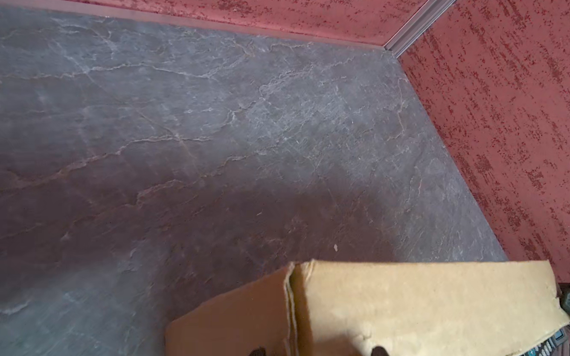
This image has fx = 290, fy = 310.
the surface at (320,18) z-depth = 0.496 m.
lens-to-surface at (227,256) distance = 0.252 m.
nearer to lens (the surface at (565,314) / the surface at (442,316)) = The surface at (442,316).
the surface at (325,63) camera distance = 0.476 m.
